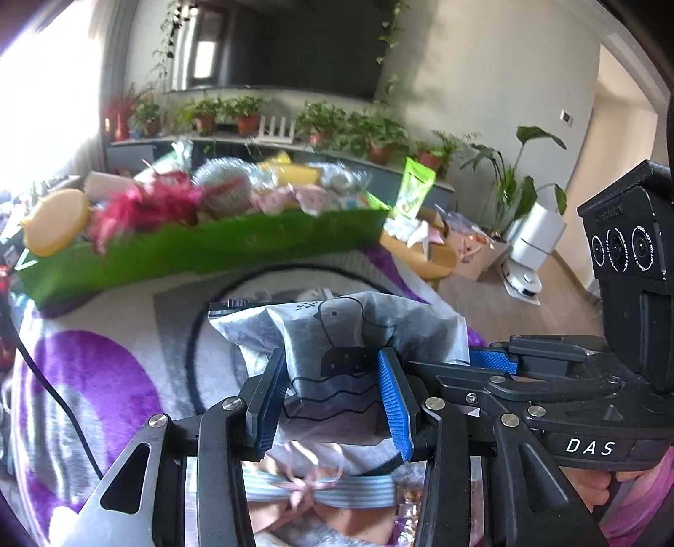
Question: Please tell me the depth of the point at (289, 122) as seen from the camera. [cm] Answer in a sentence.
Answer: Looking through the camera, the point at (289, 122) is about 136.2 cm away.

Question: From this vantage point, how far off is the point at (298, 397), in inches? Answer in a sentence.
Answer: The distance between the lens and the point at (298, 397) is 3.9 in.

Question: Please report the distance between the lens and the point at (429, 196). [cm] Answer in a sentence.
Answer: The range from the camera to the point at (429, 196) is 131.4 cm.

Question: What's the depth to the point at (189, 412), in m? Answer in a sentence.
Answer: The camera is separated from the point at (189, 412) by 0.166 m.

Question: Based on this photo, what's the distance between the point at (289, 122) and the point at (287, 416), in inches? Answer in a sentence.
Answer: As the crow flies, the point at (289, 122) to the point at (287, 416) is 66.2 in.

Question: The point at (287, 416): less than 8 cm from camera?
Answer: no

